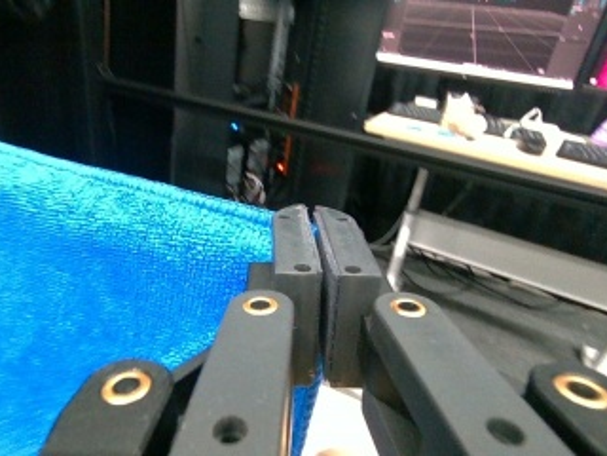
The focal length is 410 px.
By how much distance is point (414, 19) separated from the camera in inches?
51.19

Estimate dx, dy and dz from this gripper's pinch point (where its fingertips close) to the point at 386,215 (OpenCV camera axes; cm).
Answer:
(38.2, -6.4, 185.1)

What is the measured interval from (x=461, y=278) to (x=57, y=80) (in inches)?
69.98

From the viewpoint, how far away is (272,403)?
0.050m

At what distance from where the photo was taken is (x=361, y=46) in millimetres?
1389

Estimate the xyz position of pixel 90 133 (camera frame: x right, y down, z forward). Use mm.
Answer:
(-712, -313, 1326)

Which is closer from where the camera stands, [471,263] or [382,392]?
[382,392]

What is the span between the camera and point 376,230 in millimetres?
2008

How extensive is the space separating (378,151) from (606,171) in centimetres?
51.9

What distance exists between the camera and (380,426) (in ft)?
0.235

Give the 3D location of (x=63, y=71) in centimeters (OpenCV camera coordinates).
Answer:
(-78.0, -51.0, 128.4)

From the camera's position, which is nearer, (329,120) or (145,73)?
(145,73)

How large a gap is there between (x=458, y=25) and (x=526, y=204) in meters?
0.812

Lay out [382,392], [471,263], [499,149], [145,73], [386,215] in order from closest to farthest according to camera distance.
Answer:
[382,392], [499,149], [145,73], [471,263], [386,215]

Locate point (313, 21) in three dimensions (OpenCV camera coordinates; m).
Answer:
(0.043, -0.879, 1.760)

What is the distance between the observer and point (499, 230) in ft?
5.932

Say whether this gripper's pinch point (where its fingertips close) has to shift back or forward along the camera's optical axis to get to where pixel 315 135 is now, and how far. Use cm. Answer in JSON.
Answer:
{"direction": "forward", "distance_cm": 88.0}

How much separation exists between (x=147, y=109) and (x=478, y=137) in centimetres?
102.6

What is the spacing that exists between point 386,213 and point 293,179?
478 mm

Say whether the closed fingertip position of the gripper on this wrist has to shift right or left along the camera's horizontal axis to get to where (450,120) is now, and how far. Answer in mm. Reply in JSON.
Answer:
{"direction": "right", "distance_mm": 384}

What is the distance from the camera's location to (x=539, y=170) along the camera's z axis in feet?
3.151

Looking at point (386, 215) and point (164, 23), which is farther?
point (386, 215)

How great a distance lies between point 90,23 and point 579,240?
6.306 ft

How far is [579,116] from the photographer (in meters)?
1.468

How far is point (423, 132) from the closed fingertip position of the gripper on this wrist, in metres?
1.059

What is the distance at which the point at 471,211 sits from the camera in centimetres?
180.9

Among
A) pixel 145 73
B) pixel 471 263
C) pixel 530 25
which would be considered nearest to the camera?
pixel 530 25
